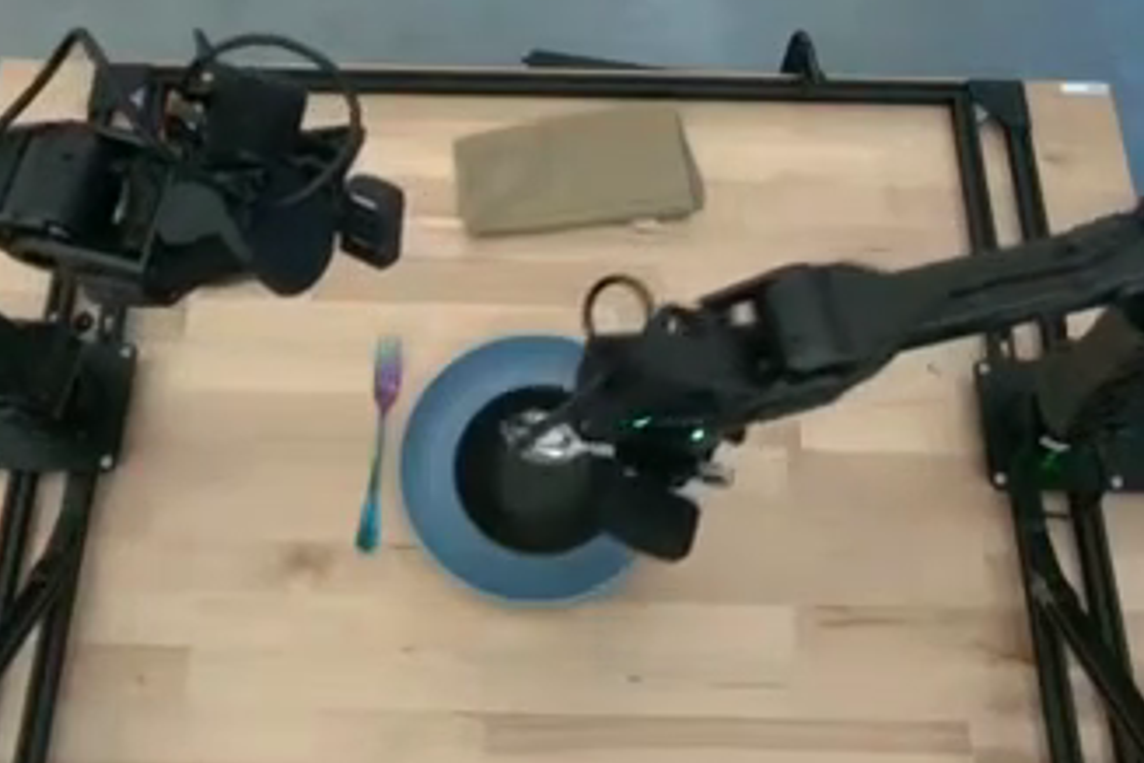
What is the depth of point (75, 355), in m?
0.935
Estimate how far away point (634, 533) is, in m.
0.739
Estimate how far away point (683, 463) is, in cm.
78.3
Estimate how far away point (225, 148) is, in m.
0.664
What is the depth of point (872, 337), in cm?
62.8
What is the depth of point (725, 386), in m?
0.660
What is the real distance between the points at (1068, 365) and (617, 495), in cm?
41.0
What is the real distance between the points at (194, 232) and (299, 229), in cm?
5.4
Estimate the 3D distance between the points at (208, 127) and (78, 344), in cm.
36.3
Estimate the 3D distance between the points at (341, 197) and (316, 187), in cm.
3.2
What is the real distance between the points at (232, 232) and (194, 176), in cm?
11.8
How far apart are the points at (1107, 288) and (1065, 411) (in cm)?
30.5
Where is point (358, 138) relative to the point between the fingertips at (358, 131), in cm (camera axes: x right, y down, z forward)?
0.2, 0.6, -1.4
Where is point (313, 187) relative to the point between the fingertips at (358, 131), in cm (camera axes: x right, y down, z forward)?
-1.6, 4.5, -7.9
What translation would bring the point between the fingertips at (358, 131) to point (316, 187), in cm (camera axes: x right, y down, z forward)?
-1.3, 4.5, -8.1
